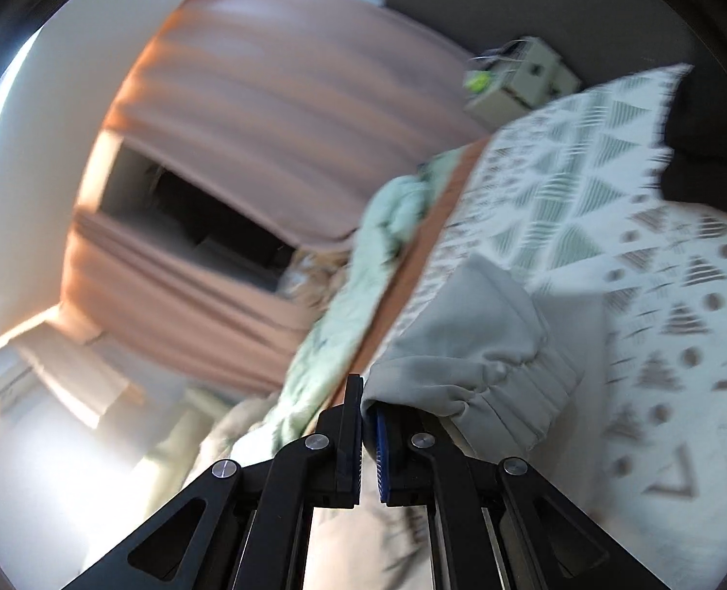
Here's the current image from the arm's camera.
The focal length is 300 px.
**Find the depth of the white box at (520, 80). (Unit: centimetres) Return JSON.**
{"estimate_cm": 81.1}

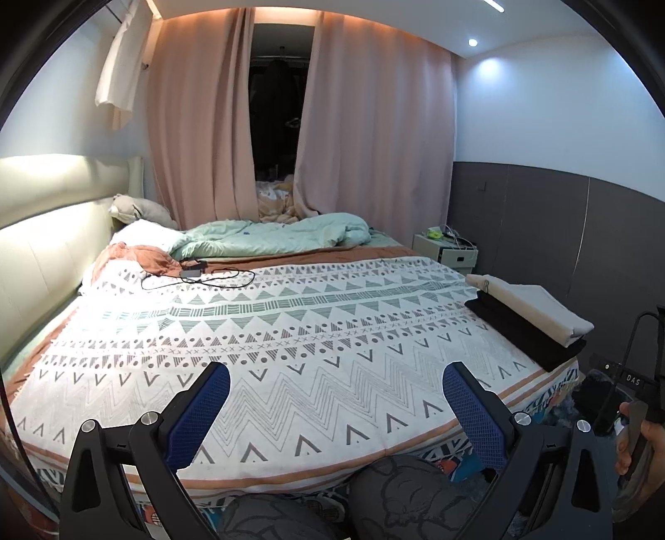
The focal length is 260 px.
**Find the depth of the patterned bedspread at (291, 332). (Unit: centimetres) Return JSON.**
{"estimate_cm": 60.9}

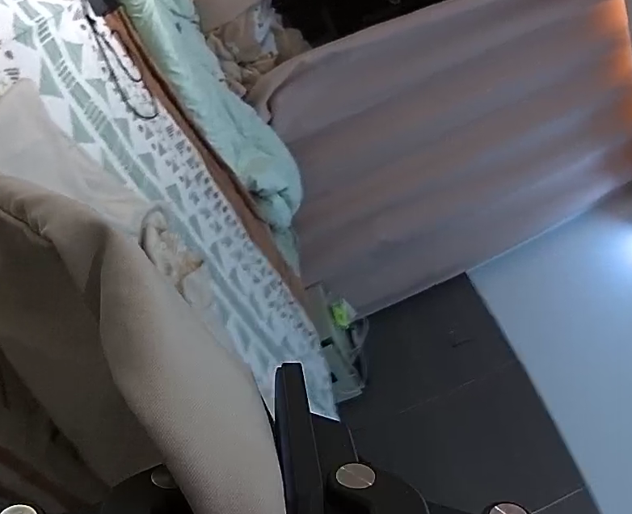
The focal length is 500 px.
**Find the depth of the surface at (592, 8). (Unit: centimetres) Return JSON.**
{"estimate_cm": 179.8}

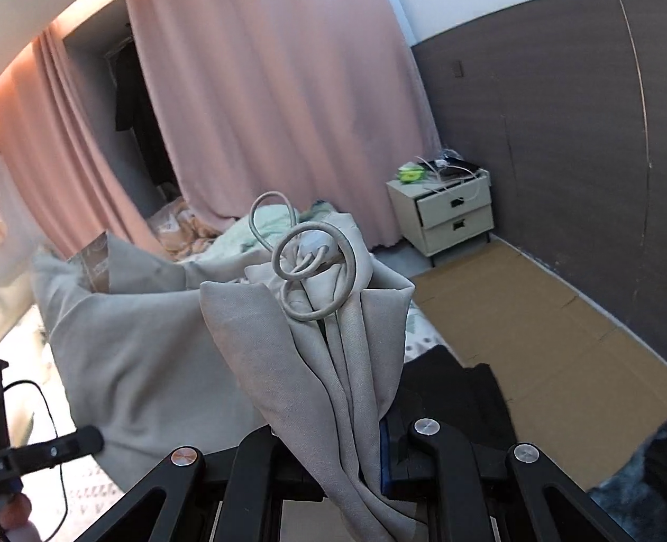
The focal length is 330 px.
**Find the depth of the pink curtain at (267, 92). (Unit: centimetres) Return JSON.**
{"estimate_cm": 149.1}

